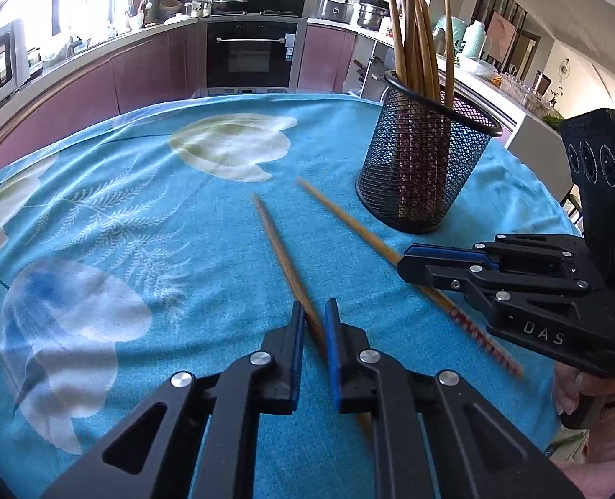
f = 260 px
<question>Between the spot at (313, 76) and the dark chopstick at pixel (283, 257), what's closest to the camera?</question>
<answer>the dark chopstick at pixel (283, 257)</answer>
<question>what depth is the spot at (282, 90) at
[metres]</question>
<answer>roughly 1.993 m</answer>
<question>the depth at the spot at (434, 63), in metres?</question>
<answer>roughly 0.144 m</answer>
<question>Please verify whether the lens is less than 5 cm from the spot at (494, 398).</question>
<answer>nope</answer>
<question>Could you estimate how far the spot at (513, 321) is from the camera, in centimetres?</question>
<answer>roughly 7.8 cm</answer>
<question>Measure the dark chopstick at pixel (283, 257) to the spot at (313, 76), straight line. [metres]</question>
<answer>roughly 2.341 m</answer>
